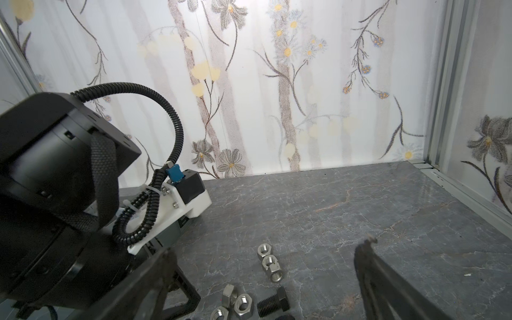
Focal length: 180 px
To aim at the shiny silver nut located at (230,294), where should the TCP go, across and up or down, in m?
0.043 meters to the left; 0.184 meters down
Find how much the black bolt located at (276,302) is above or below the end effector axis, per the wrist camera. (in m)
0.175 meters down
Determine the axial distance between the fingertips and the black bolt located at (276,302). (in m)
around 0.067 meters
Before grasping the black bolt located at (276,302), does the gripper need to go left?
no
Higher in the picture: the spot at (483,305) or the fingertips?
the fingertips
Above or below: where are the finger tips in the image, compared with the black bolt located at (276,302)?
above
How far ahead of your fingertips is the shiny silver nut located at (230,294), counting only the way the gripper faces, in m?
around 0.080 meters
